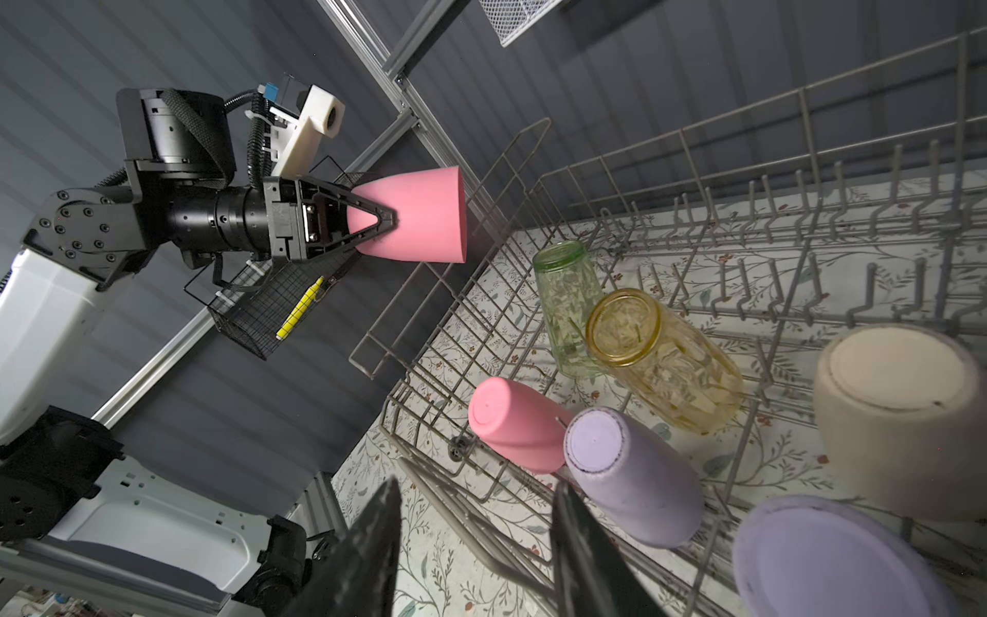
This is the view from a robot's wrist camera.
1. To get the lilac cup at x=628, y=470 sliding toward the pink cup at x=426, y=196, which side of it do I hit, right or left, camera view?
Right
2. Does the lilac cup at x=628, y=470 sit sideways between the pink cup at x=426, y=196 and the image's right edge?
Yes
3. Towing the lilac cup at x=628, y=470 and the pink opaque plastic tumbler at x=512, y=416 away from the lens together, is the pink opaque plastic tumbler the trailing one?
No
4. If this photo were flipped upside down, would the pink opaque plastic tumbler appear below the pink cup at x=426, y=196?
No
